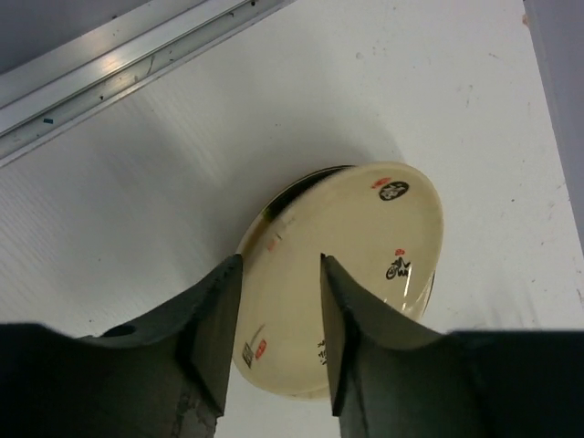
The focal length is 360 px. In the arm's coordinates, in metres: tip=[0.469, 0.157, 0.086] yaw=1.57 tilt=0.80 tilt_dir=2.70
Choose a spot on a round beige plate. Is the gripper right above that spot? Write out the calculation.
Round beige plate: pixel (371, 216)
Going straight down, the gripper lands at: (249, 259)
Error right in the image ≈ 0.079 m
Error up in the image ≈ 0.019 m
Image right, in the arm's axes = (cos(yaw), sin(yaw)) = (cos(1.57), sin(1.57)) = (0.001, 1.000)
Image up, in the arm's axes = (-sin(yaw), cos(yaw)) = (-1.000, 0.001)
Move = error right × image right + error up × image up = 0.079 × (0.001, 1.000) + 0.019 × (-1.000, 0.001) = (-0.019, 0.079) m
Target = tip + move = (0.469, 0.157) + (-0.019, 0.079) = (0.450, 0.236) m
Distance to move = √((-0.019)² + 0.079²) = 0.081 m
Lined up (within 0.02 m)? 0.081 ≥ 0.02, so no
